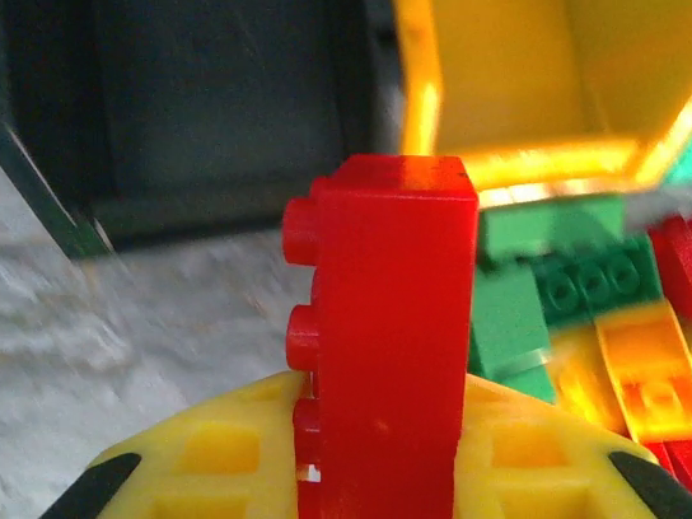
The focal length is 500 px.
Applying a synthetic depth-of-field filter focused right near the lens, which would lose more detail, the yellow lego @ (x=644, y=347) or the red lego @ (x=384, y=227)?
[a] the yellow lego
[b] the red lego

[a] the yellow lego

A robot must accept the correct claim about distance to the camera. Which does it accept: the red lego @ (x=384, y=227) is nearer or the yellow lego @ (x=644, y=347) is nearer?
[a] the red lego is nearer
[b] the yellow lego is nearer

[a] the red lego is nearer

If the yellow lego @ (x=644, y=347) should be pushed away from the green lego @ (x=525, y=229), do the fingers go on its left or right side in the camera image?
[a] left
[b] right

[a] left

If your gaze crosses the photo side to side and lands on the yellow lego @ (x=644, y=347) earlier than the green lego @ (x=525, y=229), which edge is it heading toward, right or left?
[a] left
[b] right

[a] left

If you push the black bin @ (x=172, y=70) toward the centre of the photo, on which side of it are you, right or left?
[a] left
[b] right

[a] left

